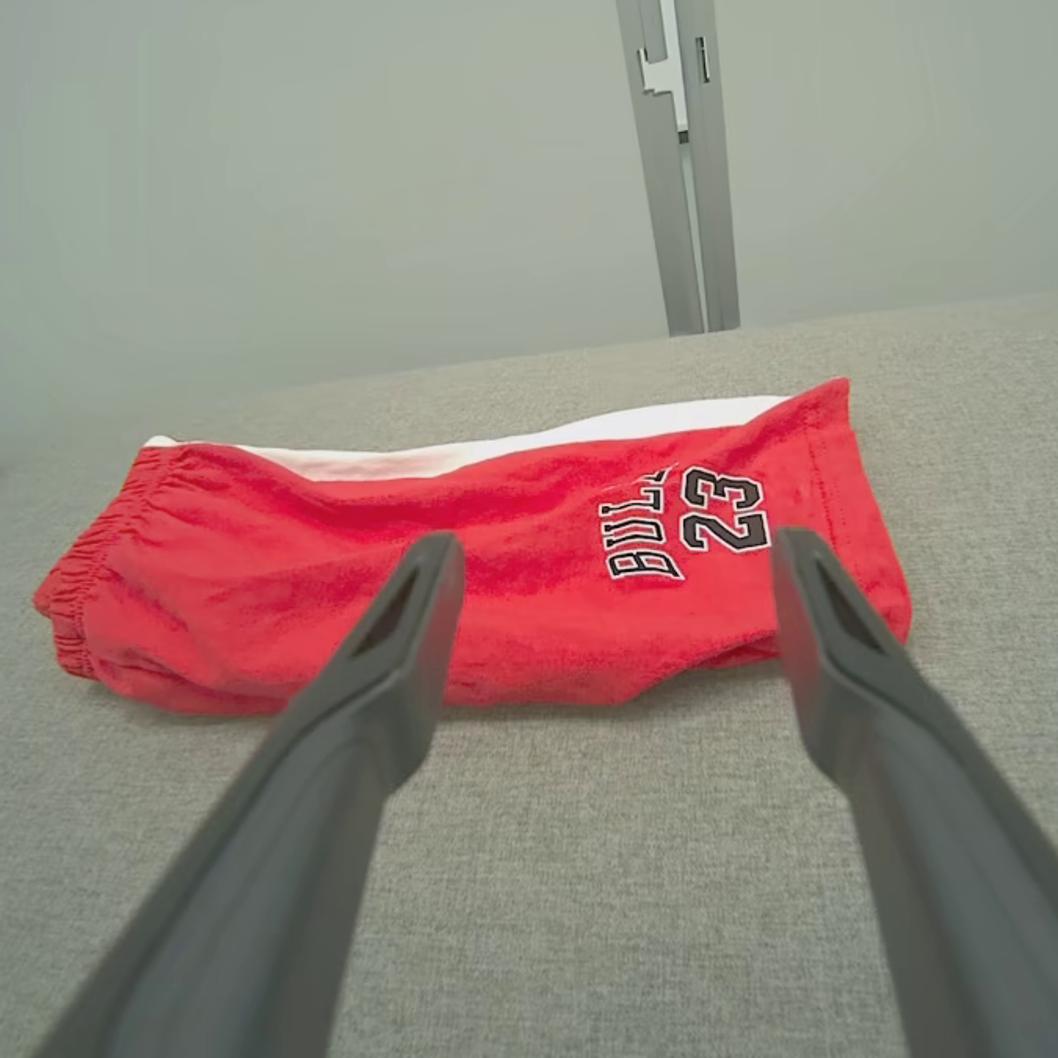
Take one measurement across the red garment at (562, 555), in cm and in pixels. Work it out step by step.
Physical span ≈ 31.9 cm
Edges: (35, 601), (884, 528)
Apparent span = sqrt((884 - 35)^2 + (601 - 528)^2) = 852 px
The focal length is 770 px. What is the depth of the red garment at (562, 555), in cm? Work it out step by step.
Distance from the camera = focal length * physical span / apparent span = 770 * 31.9 / 852 = 28.8 cm
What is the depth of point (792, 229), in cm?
73.3
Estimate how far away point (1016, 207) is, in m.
0.69
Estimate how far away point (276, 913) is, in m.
0.06
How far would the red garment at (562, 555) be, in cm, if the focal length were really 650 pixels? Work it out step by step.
Distance from the camera = focal length * physical span / apparent span = 650 * 31.9 / 852 = 24.3 cm
